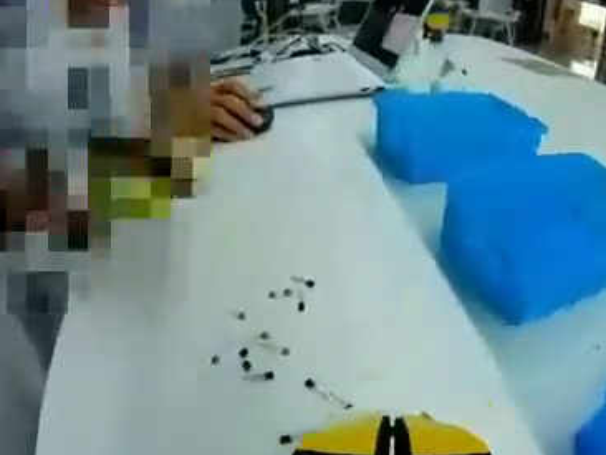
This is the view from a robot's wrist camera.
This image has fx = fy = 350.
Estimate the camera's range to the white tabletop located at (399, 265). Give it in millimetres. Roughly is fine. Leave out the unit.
240
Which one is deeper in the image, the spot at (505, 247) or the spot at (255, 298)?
spot at (255, 298)
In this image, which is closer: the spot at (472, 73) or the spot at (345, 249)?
spot at (345, 249)
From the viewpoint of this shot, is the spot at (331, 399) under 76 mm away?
no
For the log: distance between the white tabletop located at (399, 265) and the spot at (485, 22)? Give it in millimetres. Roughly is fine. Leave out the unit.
4900
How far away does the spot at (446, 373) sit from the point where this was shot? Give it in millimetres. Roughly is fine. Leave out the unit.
169
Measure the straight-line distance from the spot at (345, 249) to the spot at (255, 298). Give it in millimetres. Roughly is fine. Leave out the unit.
77
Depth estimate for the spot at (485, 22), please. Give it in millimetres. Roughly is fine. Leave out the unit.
3595
